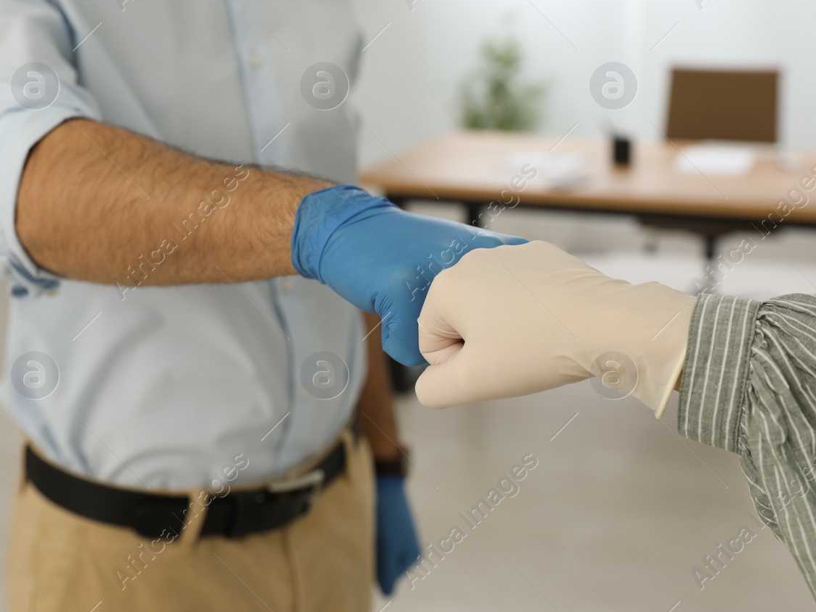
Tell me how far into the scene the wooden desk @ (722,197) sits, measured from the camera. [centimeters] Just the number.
255.1
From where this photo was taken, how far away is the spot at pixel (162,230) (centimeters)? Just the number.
89.7
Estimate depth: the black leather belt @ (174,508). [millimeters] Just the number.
1161
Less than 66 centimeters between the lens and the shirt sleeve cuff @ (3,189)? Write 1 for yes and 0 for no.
0
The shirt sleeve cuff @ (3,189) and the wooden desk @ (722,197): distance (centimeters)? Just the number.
186.0
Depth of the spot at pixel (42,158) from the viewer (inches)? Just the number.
35.7
